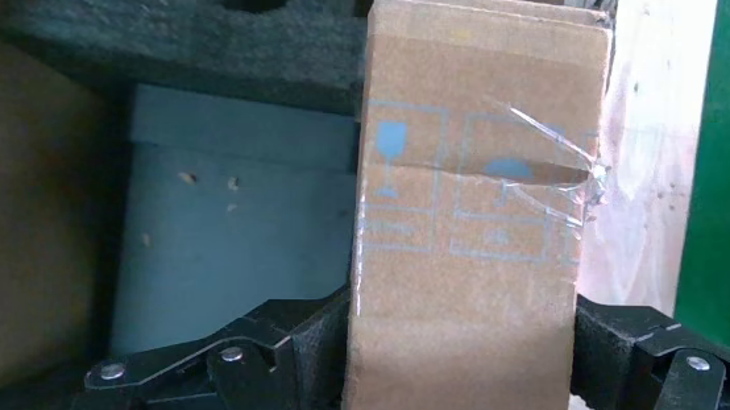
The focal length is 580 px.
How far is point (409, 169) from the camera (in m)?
0.125
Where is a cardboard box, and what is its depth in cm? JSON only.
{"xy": [485, 65], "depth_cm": 12.4}
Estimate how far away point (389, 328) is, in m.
0.127
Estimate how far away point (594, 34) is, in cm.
12.5
